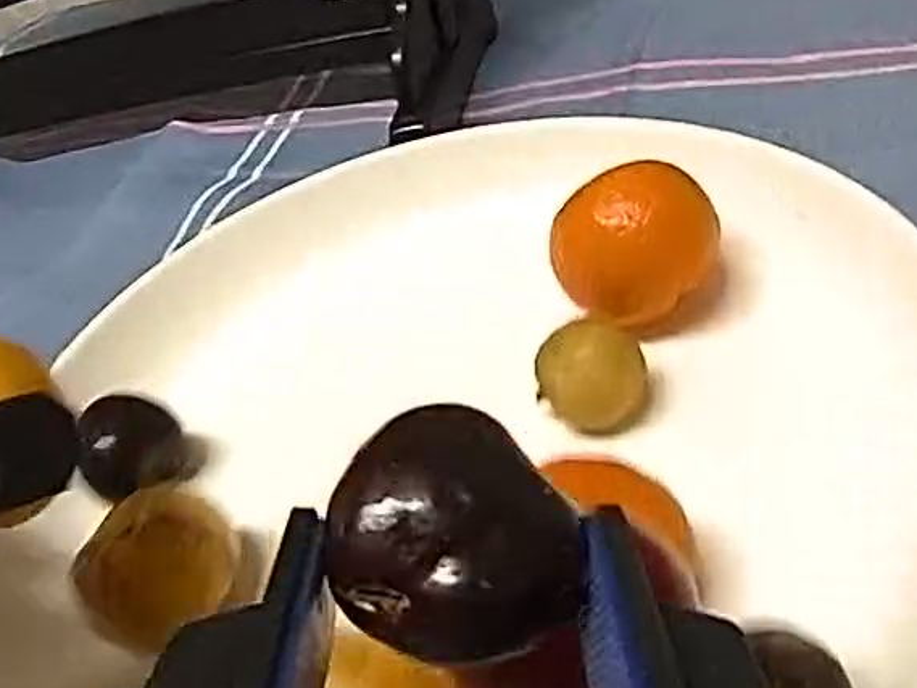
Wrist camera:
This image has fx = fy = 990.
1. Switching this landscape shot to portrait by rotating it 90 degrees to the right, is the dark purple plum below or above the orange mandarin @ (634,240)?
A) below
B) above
B) above
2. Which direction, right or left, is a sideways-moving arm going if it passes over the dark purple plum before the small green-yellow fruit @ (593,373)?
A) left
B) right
B) right
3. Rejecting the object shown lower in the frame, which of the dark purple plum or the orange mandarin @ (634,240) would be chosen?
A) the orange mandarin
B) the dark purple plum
A) the orange mandarin
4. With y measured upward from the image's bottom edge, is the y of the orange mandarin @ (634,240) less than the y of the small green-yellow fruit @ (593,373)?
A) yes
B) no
B) no
